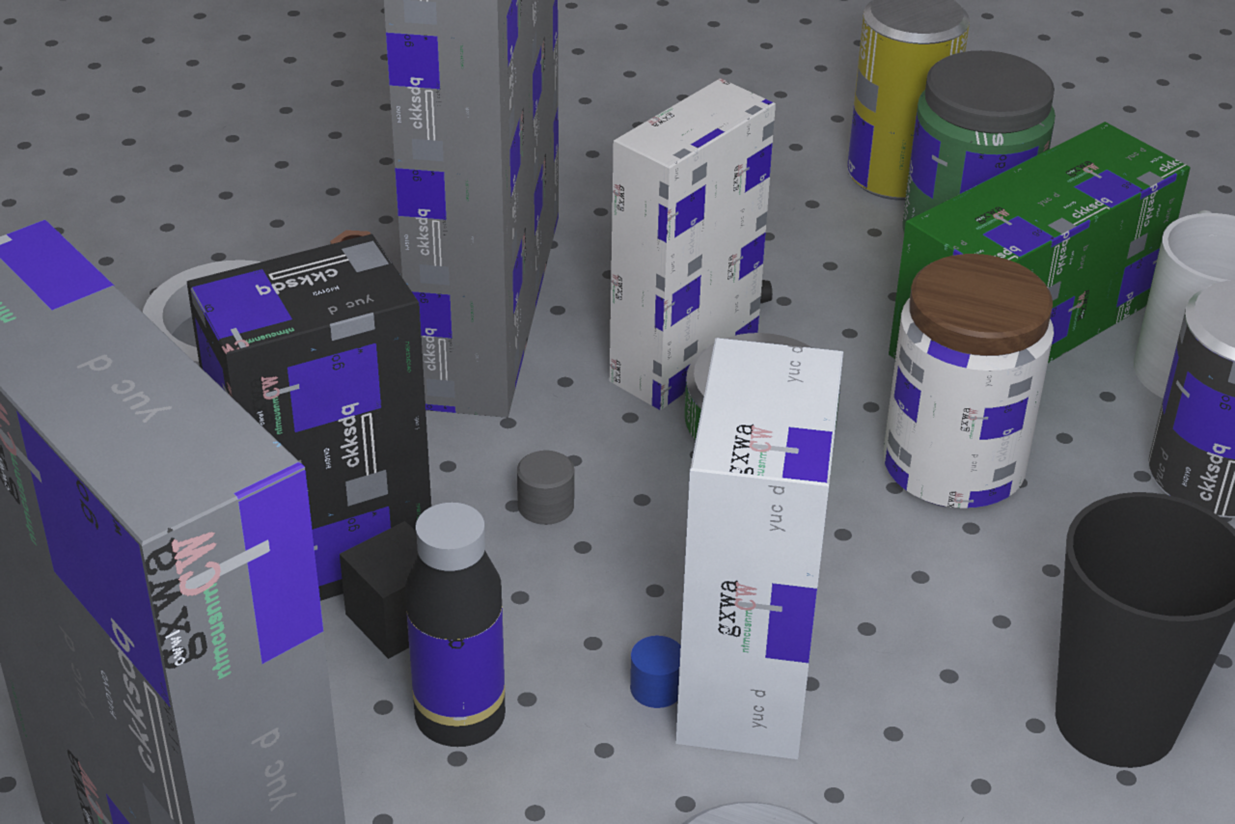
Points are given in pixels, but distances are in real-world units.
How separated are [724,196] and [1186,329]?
0.826 feet

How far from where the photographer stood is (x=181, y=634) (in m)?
0.626

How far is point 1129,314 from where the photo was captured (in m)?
1.193

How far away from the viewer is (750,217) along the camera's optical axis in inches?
43.28

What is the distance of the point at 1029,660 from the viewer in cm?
97.6

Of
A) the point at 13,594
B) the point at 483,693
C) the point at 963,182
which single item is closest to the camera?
the point at 13,594

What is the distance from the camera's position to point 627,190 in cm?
104.6

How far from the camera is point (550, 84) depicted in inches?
45.97

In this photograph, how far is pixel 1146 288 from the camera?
119.1 cm

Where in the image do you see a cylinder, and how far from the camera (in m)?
[545,487], 1.028 m

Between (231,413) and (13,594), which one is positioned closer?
(231,413)

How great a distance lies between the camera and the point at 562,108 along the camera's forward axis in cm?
137.0

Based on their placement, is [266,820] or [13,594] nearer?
[266,820]

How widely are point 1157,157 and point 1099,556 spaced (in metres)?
0.332

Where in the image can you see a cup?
(1131, 651)

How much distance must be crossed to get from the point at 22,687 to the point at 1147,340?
0.653m

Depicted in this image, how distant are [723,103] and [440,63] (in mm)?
171

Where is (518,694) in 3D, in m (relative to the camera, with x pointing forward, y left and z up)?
(0.954, 0.048, -0.136)

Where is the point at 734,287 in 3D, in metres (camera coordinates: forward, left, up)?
(1.121, -0.066, 0.071)
